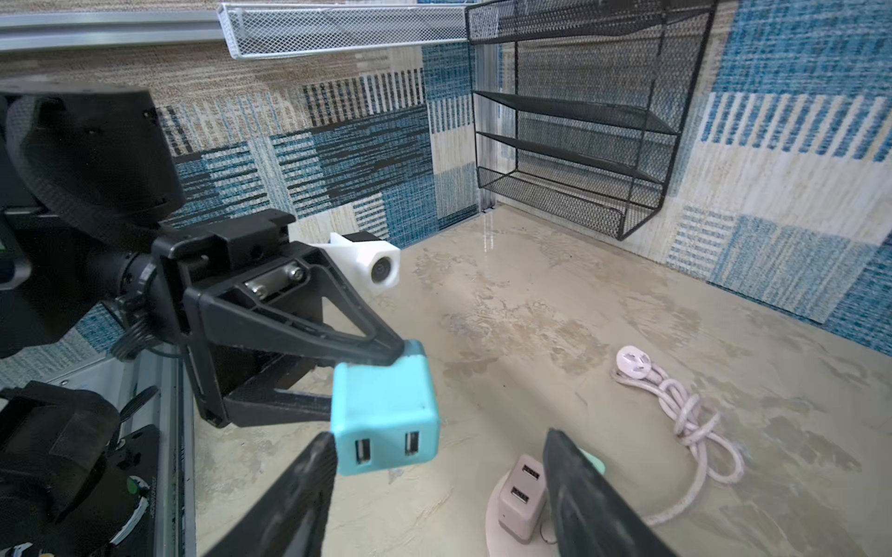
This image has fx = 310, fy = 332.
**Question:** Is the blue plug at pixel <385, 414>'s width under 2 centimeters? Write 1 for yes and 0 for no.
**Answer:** 0

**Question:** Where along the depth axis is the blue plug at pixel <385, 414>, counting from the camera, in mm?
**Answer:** 111 millimeters

